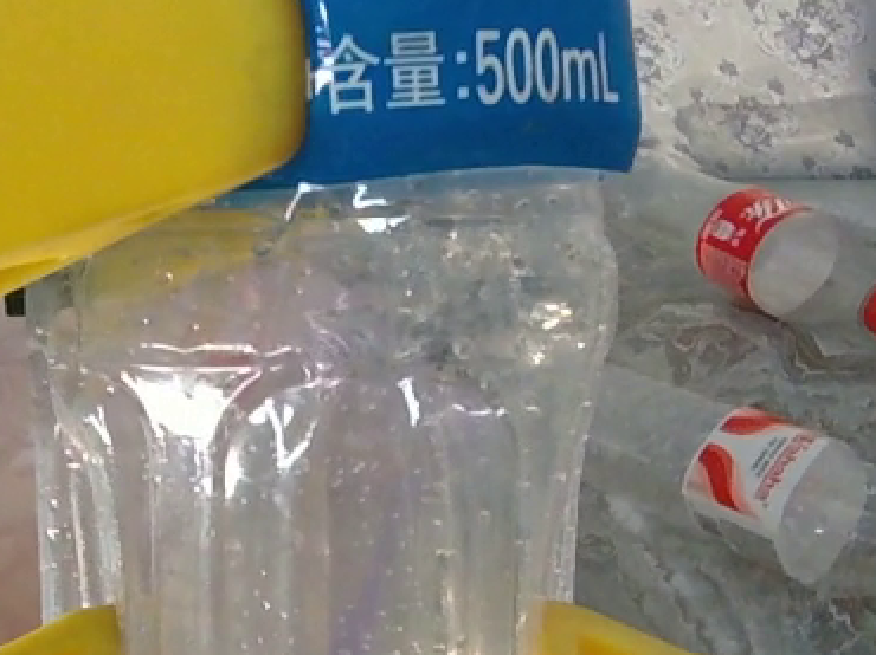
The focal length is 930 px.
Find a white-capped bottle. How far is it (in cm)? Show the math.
Pixel: (787, 490)
Opposite edges: (772, 564), (831, 438)
Span in pixels = √((831 − 772)² + (564 − 438)²) = 139 px
True span ≈ 6.1 cm
Depth = focal length × true span ÷ span in pixels = 930 × 6.1 ÷ 139 = 40.8 cm
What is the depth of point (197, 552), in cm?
8.0
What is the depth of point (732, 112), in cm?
63.6
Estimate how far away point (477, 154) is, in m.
0.074
